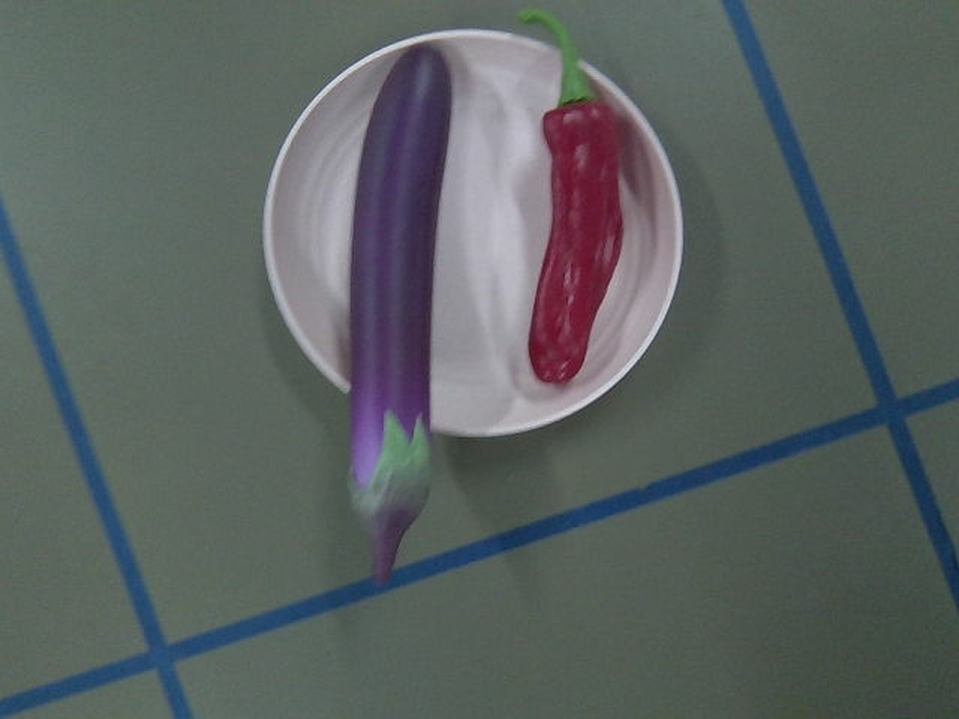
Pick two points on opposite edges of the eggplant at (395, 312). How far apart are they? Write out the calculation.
Actual size ≈ 3.7 cm
Endpoints: (351, 310), (430, 315)
Size in the image = sqrt((430 - 351)^2 + (315 - 310)^2) = 79 px
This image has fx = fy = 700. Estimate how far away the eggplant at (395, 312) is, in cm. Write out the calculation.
Depth = focal length * actual size / size in the image = 700 * 3.7 / 79 = 32.8 cm
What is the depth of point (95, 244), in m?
0.362
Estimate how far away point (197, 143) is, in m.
0.361
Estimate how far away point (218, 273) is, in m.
0.360
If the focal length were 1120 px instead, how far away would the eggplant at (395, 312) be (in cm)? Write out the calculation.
Depth = focal length * actual size / size in the image = 1120 * 3.7 / 79 = 52.5 cm
